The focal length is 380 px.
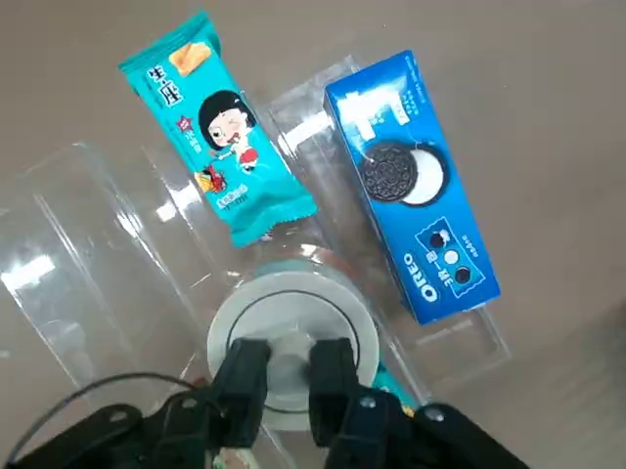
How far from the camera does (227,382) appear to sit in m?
0.117

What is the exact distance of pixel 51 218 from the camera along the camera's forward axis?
1.079ft

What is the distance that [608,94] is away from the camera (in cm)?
32.4

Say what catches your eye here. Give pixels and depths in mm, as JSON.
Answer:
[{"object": "teal snack packet", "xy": [214, 128], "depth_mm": 201}, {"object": "metal lid", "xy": [290, 337], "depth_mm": 149}, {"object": "blue cookie box", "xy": [411, 186], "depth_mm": 248}]

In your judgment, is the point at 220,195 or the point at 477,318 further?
the point at 477,318

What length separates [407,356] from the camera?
13.83 inches

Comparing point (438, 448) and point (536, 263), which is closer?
point (438, 448)

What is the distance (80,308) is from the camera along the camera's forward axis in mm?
340

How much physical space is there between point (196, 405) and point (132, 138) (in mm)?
286

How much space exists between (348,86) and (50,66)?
0.257 meters

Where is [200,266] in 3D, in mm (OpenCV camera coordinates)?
(-103, 25, 337)

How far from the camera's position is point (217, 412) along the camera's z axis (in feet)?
0.349

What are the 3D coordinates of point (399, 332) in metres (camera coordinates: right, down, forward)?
(0.077, 0.087, 0.348)

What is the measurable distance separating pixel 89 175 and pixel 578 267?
444 millimetres

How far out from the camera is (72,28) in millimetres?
309

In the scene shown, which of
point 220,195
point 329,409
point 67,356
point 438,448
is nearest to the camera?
point 438,448

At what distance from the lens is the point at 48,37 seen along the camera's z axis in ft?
1.014

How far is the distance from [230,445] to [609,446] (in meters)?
0.429
